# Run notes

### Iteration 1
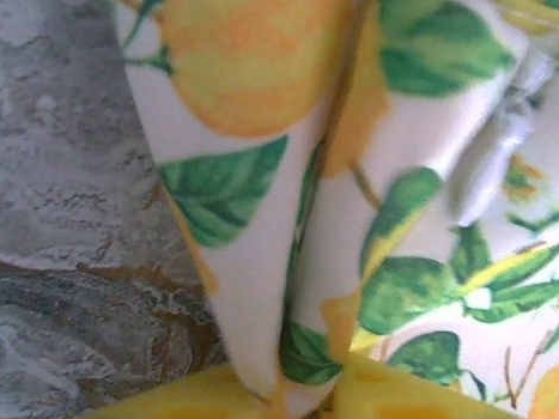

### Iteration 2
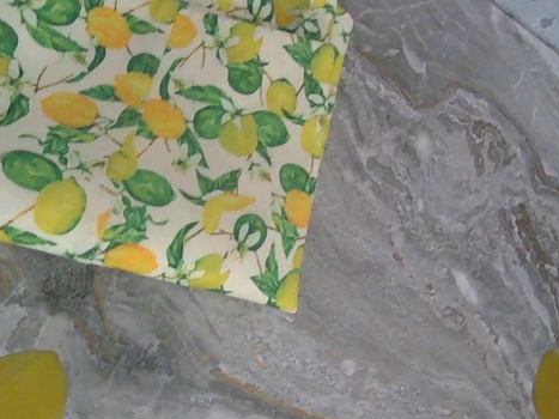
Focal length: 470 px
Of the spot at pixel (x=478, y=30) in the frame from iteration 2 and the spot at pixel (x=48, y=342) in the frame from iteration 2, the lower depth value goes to the spot at pixel (x=48, y=342) in the frame from iteration 2.
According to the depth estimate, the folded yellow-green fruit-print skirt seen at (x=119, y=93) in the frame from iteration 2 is 23.3 cm from the camera.
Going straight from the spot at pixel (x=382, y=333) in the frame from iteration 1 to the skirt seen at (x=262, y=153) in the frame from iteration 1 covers 4.4 cm.
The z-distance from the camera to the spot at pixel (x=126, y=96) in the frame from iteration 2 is 23.4 cm.
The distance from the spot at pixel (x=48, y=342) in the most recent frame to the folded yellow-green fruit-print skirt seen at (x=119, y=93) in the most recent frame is 13.1 cm.
